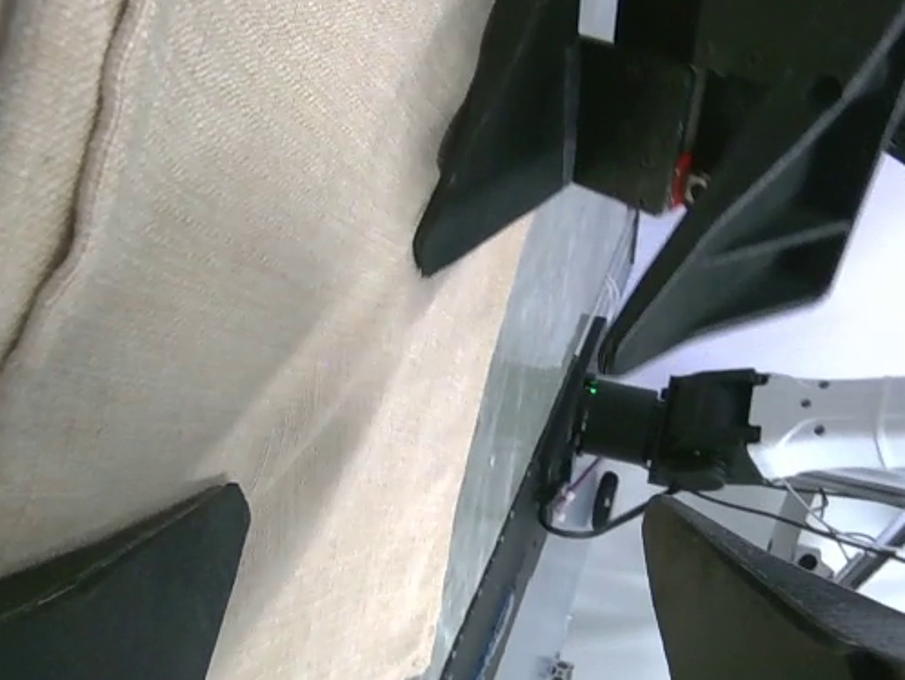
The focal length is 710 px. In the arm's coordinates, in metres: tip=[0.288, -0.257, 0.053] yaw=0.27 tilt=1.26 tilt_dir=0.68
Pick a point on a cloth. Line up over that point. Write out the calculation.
Cloth: pixel (159, 295)
Going straight down, the gripper lands at: (251, 467)
Offset right in the picture ≈ -0.019 m
Offset up in the picture ≈ 0.047 m
Picture right, in the arm's axes = (cos(yaw), sin(yaw)) = (cos(0.27), sin(0.27)) = (0.964, 0.267)
Picture up, in the arm's axes = (-sin(yaw), cos(yaw)) = (-0.267, 0.964)
Move = offset right * picture right + offset up * picture up = -0.019 * (0.964, 0.267) + 0.047 * (-0.267, 0.964) = (-0.031, 0.040) m
Target = tip + move = (0.288, -0.257) + (-0.031, 0.040) = (0.257, -0.217) m
Length of the move = sqrt((-0.031)^2 + 0.040^2) = 0.051 m
Lined up before moving (within 0.02 m)? 0.051 >= 0.02, so no
